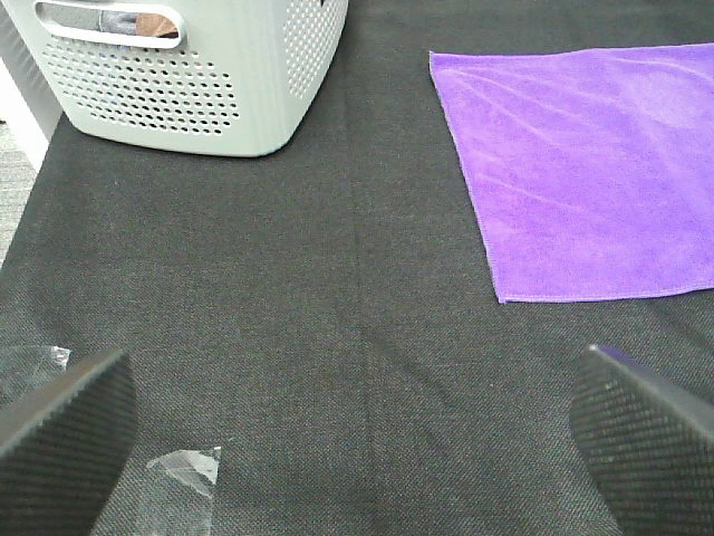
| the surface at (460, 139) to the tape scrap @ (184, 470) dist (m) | 0.373 |
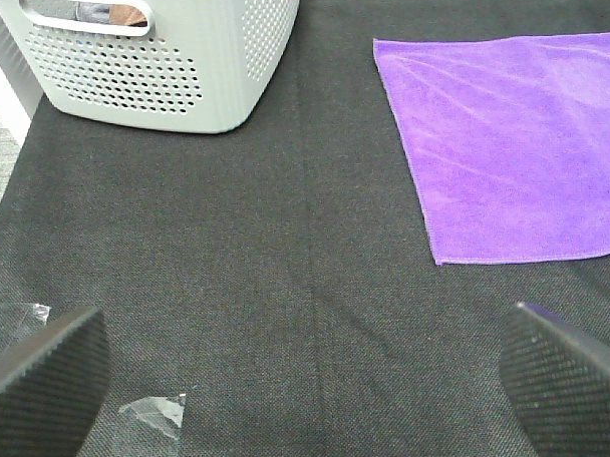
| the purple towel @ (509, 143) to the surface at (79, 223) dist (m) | 0.426 |
